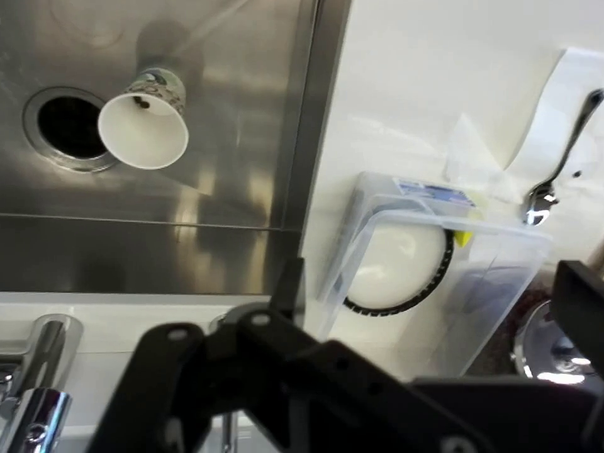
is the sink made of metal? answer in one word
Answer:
yes
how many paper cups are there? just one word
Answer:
one
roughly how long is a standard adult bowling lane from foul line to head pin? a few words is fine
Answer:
about 18 metres (60 feet)
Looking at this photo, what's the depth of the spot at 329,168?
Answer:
48.8 centimetres
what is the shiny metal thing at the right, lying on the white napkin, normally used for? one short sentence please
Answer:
it's a spoon, used for eating or stirring food and drinks.
